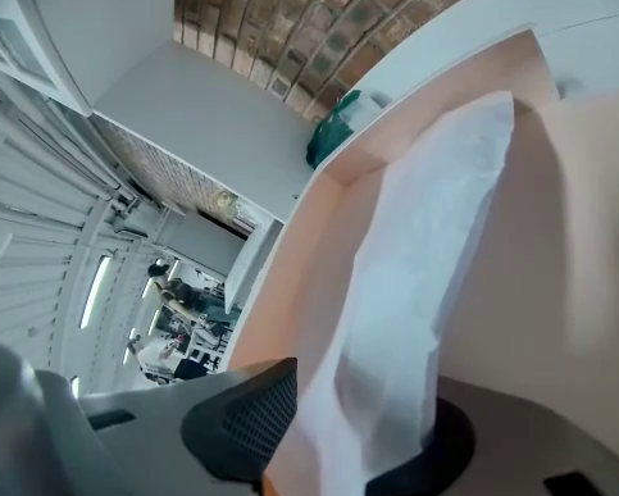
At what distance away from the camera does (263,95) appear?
37.4 cm

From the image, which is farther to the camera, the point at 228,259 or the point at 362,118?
the point at 228,259

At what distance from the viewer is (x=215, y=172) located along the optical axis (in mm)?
332

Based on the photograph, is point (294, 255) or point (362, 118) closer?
point (294, 255)

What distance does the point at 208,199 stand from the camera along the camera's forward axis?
1653 mm

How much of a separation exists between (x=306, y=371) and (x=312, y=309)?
4.7cm

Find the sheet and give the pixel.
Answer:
[432,242]

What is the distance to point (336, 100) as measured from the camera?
40.4 centimetres

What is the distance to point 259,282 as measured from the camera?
14.2 centimetres

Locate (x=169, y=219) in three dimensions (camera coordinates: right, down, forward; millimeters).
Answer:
(-2045, -448, 2583)

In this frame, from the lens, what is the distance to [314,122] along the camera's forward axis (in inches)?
19.32

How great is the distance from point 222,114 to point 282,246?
0.36 m

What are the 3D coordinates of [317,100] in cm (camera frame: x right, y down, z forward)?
(1.1, -36.4, 42.7)

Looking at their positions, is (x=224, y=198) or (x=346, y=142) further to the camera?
(x=224, y=198)

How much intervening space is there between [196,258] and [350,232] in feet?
7.90

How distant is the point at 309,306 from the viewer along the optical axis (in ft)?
0.49

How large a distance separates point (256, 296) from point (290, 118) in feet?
1.36

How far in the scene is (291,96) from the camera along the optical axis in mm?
445
